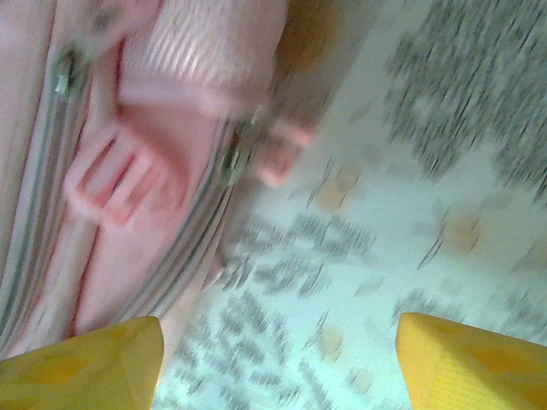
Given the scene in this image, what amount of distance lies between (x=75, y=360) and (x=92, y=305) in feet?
0.25

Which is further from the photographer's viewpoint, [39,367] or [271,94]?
[271,94]

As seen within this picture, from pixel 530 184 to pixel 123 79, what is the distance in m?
0.14

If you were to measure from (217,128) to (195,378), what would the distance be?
5.72 inches

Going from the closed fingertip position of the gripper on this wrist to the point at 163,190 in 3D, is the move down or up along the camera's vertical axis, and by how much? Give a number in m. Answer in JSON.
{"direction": "up", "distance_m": 0.041}

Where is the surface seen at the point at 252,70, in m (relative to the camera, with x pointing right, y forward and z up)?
(-0.008, 0.113, 0.046)

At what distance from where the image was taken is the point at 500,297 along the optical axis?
107mm

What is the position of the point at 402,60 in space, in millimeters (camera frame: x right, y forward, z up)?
(44, 116, 51)

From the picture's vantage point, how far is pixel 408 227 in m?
0.12

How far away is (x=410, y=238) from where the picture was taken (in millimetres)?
120

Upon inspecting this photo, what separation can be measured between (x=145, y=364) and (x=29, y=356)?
0.03 m

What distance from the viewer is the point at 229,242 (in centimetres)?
16.5

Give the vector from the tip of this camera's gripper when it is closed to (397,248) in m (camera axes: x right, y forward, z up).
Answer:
(0.044, 0.030, 0.019)

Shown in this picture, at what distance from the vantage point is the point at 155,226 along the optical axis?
0.419 ft

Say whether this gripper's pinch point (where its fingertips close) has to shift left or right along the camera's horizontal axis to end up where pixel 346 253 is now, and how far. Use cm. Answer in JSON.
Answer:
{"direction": "right", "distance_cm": 2.7}

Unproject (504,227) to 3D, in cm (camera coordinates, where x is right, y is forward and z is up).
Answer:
(7.3, 10.5, -0.7)

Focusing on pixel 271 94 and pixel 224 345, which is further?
pixel 224 345

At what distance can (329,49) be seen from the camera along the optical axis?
0.13m

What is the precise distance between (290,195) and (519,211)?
8.2 centimetres

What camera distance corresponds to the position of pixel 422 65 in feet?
0.37

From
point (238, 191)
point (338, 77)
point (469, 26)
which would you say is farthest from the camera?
point (238, 191)

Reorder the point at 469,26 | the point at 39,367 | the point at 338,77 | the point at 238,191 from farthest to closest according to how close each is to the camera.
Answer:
1. the point at 238,191
2. the point at 338,77
3. the point at 469,26
4. the point at 39,367

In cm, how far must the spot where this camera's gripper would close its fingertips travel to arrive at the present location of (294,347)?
6.4

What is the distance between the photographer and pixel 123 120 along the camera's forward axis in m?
0.12

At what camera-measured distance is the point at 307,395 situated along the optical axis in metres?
0.15

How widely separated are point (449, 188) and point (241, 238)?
0.304 feet

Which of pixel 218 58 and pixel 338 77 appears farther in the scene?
pixel 338 77
